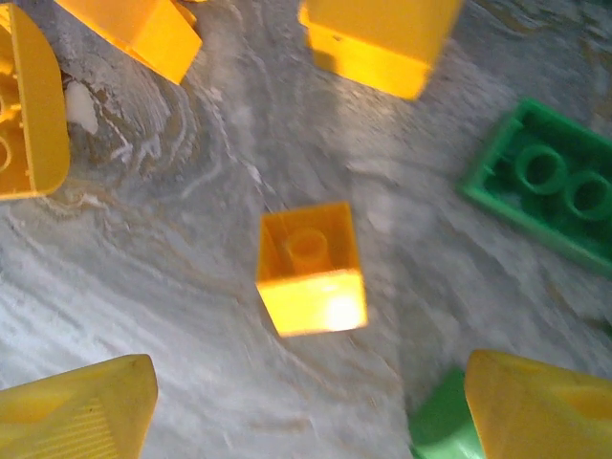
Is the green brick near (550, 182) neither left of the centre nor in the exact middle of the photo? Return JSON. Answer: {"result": "yes"}
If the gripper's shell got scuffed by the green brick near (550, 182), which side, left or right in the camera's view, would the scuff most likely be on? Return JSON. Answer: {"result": "right"}
